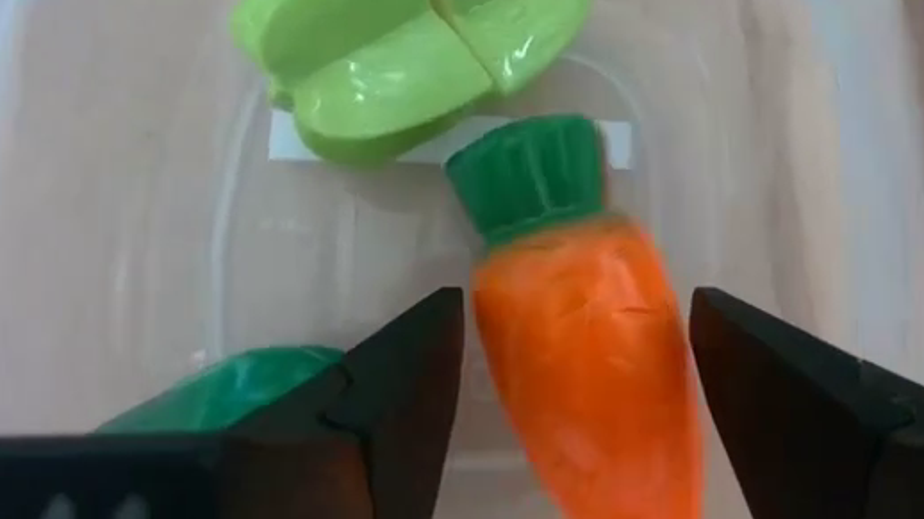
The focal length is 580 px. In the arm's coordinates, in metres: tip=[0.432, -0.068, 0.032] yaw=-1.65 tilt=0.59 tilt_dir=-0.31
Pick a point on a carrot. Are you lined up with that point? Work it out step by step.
Carrot: pixel (575, 302)
Where the gripper would land: (584, 318)
Offset right in the picture ≈ -0.005 m
Offset up in the picture ≈ 0.002 m
Picture right, in the arm's axes = (cos(yaw), sin(yaw)) = (cos(-1.65), sin(-1.65)) = (-0.079, -0.997)
Picture up, in the arm's axes = (-sin(yaw), cos(yaw)) = (0.997, -0.079)
Move = offset right × picture right + offset up × picture up = -0.005 × (-0.079, -0.997) + 0.002 × (0.997, -0.079) = (0.002, 0.005) m
Target = tip + move = (0.432, -0.068) + (0.002, 0.005) = (0.434, -0.063) m
Distance to move = √(0.002² + 0.005²) = 0.005 m
Lined up (within 0.02 m)? 0.005 < 0.02, so yes
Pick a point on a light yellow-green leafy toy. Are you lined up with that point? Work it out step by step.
Light yellow-green leafy toy: pixel (412, 9)
Where the gripper would land: (584, 318)
Offset right in the picture ≈ -0.034 m
Offset up in the picture ≈ 0.051 m
Picture right, in the arm's axes = (cos(yaw), sin(yaw)) = (cos(-1.65), sin(-1.65)) = (-0.079, -0.997)
Picture up, in the arm's axes = (-sin(yaw), cos(yaw)) = (0.997, -0.079)
Move = offset right × picture right + offset up × picture up = -0.034 × (-0.079, -0.997) + 0.051 × (0.997, -0.079) = (0.054, 0.030) m
Target = tip + move = (0.432, -0.068) + (0.054, 0.030) = (0.486, -0.038) m
Distance to move = √(0.054² + 0.030²) = 0.062 m
Lined up (within 0.02 m)? 0.062 ≥ 0.02, so no
